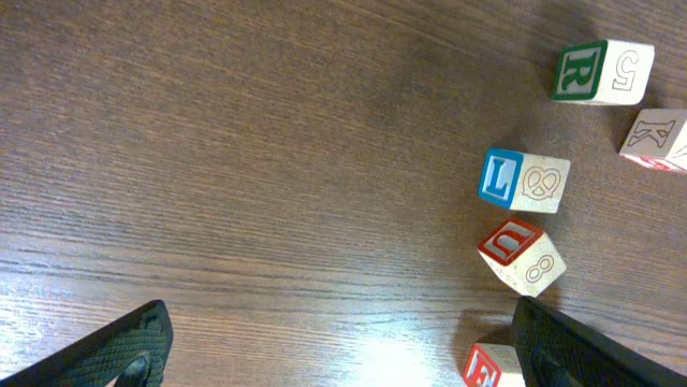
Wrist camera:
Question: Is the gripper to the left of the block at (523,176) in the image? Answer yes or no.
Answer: Yes

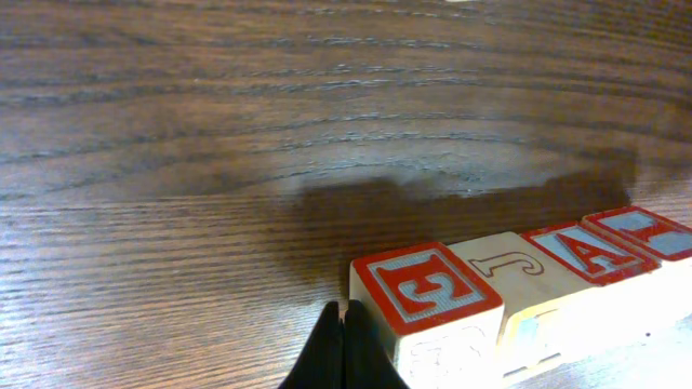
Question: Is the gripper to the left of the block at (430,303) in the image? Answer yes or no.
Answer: Yes

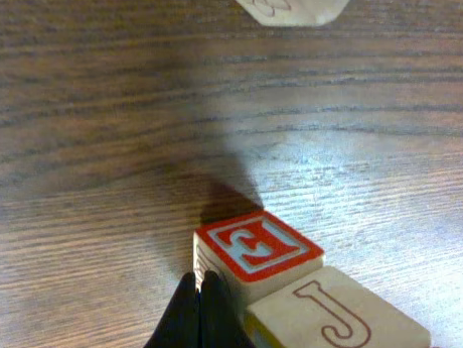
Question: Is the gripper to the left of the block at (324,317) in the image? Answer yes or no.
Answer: Yes

